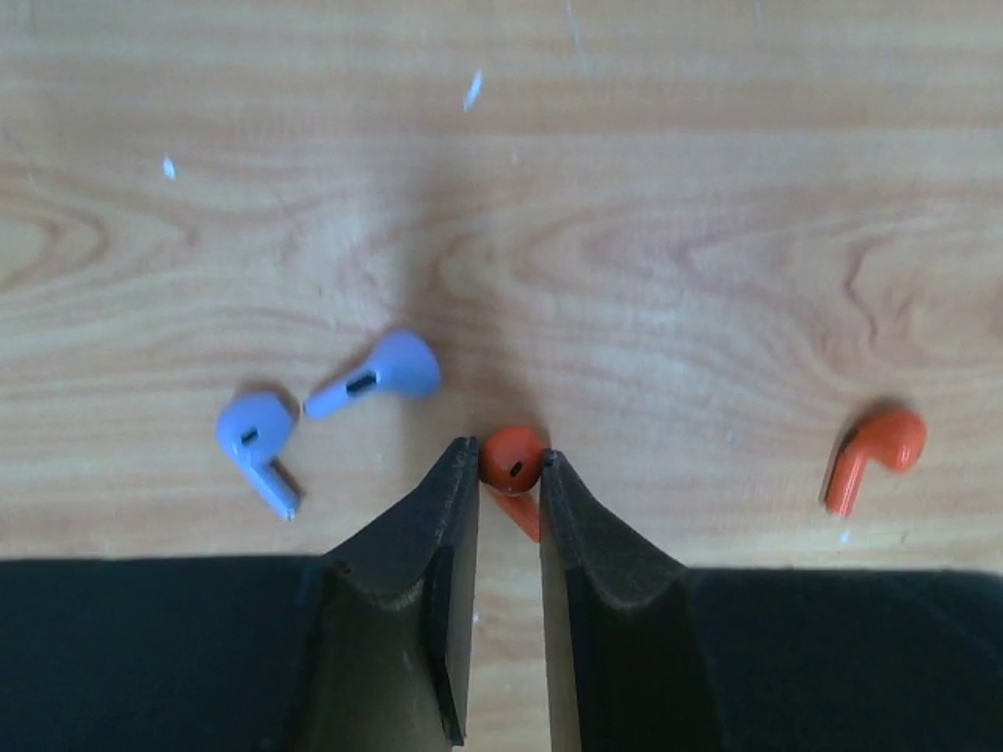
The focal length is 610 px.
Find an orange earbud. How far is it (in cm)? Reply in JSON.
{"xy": [894, 437], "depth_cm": 14.8}
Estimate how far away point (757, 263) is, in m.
0.139
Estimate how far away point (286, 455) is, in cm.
15.0
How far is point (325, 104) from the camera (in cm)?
12.1
